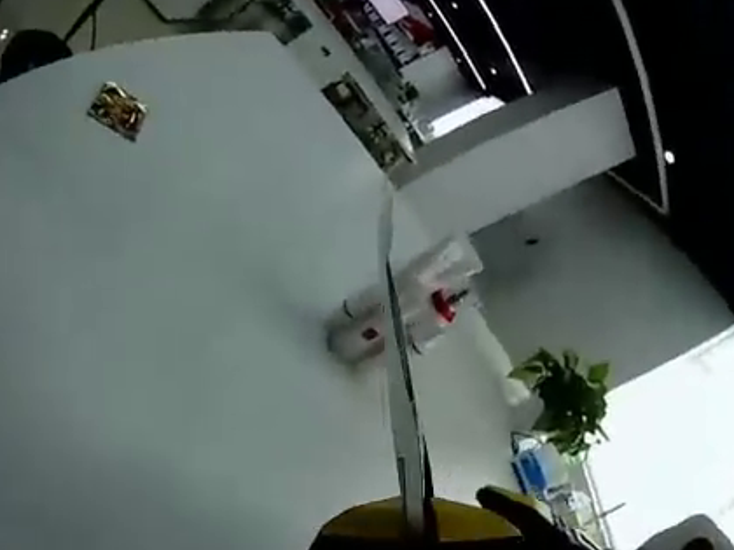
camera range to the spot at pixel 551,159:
253 cm
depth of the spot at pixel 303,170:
58 cm
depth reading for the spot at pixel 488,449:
70 cm
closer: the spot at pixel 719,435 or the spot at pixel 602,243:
The spot at pixel 719,435
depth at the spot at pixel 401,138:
252 cm
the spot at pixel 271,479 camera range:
23 cm
